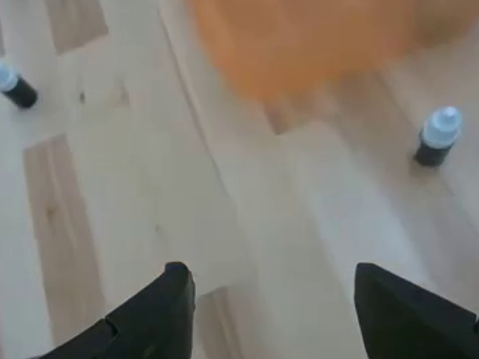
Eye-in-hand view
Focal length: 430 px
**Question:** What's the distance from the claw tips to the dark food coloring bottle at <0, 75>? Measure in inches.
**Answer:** 11.1 in.

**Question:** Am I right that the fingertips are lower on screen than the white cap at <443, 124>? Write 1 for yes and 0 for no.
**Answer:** 1.

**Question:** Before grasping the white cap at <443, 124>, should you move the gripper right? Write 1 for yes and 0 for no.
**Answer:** 1

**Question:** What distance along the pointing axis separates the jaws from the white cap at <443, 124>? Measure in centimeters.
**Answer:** 12.6 cm.

